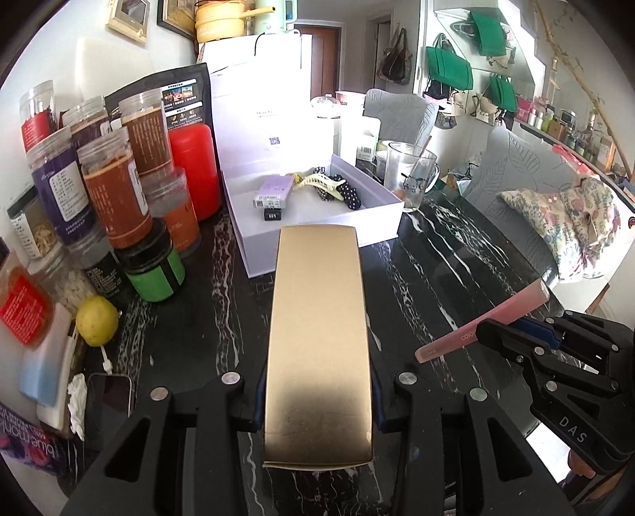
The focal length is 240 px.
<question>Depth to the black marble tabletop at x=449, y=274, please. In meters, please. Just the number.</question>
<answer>0.294</answer>
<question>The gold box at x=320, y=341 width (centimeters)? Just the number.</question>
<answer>3.4</answer>
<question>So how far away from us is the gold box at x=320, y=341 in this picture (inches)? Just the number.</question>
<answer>3.2</answer>
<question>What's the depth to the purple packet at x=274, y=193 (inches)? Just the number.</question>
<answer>13.9</answer>
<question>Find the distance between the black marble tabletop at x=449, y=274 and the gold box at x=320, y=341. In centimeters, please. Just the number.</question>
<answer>27.7</answer>
